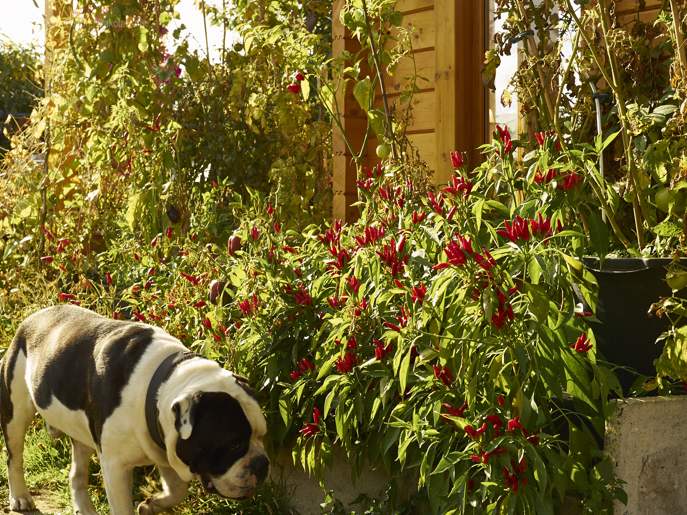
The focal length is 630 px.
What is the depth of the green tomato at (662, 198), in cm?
208.0
